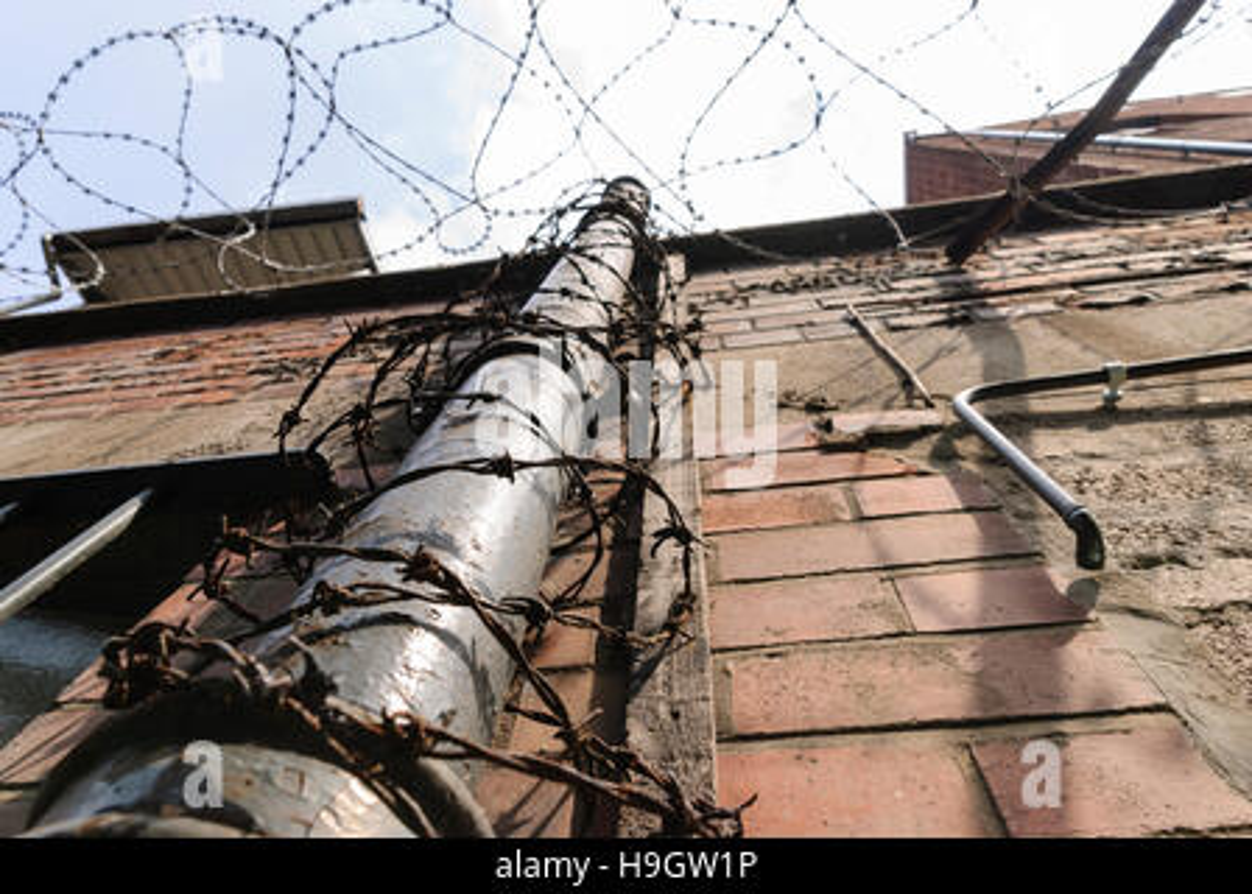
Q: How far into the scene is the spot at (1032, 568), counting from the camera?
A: 0.963 m
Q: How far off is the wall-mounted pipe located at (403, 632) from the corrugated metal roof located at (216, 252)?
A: 4.561 m
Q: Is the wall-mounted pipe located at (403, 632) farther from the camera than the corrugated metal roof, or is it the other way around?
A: the corrugated metal roof
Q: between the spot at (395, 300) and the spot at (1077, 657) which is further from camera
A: the spot at (395, 300)
